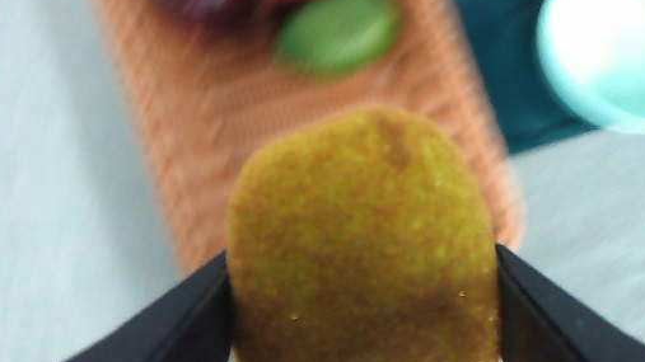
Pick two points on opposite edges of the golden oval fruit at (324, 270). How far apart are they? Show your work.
True size ≈ 5.0 cm
Edge pixels: (229, 273), (496, 265)
Size in pixels = √((496 - 229)² + (273 - 265)²) = 267 px
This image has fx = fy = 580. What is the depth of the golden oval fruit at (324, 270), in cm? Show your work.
Depth = focal length × true size / size in pixels = 580 × 5.0 / 267 = 10.9 cm
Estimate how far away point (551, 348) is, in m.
0.088
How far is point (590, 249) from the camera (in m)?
0.405
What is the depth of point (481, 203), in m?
0.113
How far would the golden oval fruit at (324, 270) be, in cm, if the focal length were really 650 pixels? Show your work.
Depth = focal length × true size / size in pixels = 650 × 5.0 / 267 = 12.2 cm
